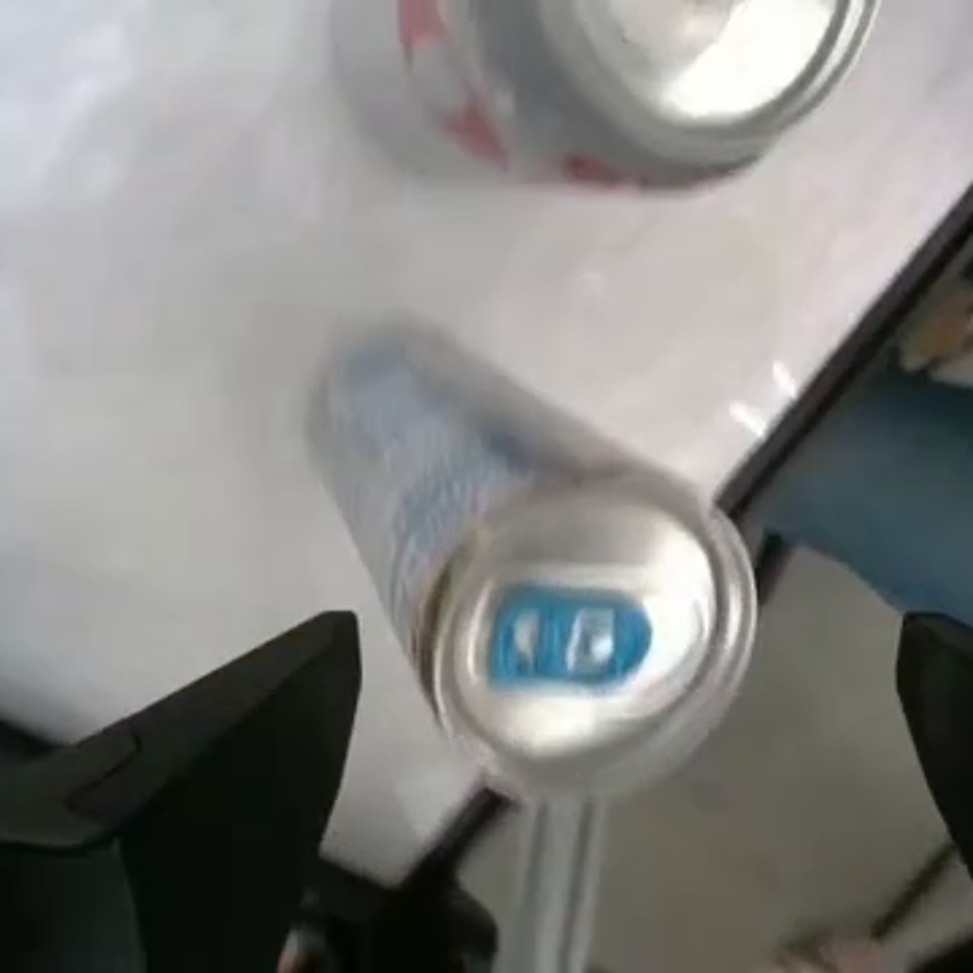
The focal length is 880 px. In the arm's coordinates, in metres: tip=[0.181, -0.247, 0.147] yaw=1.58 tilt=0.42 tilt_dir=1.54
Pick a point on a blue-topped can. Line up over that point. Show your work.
Blue-topped can: pixel (550, 636)
Spot straight below the gripper: (566, 590)
Gap right in the picture: about -0.003 m
Gap up in the picture: about -0.006 m
Picture right, in the arm's axes = (cos(yaw), sin(yaw)) = (cos(1.58), sin(1.58)) = (-0.009, 1.000)
Picture up, in the arm's axes = (-sin(yaw), cos(yaw)) = (-1.000, -0.009)
Move = gap right * picture right + gap up * picture up = -0.003 * (-0.009, 1.000) + (-0.006) * (-1.000, -0.009) = (0.006, -0.003) m
New position = tip + move = (0.181, -0.247) + (0.006, -0.003) = (0.187, -0.250) m
Length of the move = sqrt(0.006^2 + (-0.003)^2) = 0.007 m
Lined up to begin with (within 0.02 m)? 0.007 < 0.02, so yes
